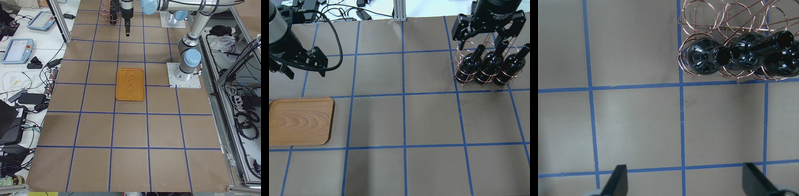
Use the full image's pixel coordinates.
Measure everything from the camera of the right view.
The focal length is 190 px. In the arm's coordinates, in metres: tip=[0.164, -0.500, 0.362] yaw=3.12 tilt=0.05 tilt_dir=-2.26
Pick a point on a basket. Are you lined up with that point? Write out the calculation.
Basket: pixel (701, 16)
Going straight down, the gripper lands at: (670, 112)
Gap right in the image ≈ 0.086 m
Gap up in the image ≈ 0.252 m
Image right, in the arm's axes = (cos(yaw), sin(yaw)) = (cos(3.12), sin(3.12)) = (-1.000, 0.022)
Image up, in the arm's axes = (-sin(yaw), cos(yaw)) = (-0.022, -1.000)
Move = gap right * image right + gap up * image up = 0.086 * (-1.000, 0.022) + 0.252 * (-0.022, -1.000) = (-0.092, -0.250) m
Goal = tip + move = (0.164, -0.500) + (-0.092, -0.250) = (0.072, -0.750) m
Length of the move = sqrt((-0.092)^2 + (-0.250)^2) = 0.266 m
Lined up (within 0.02 m)? 0.266 >= 0.02, so no
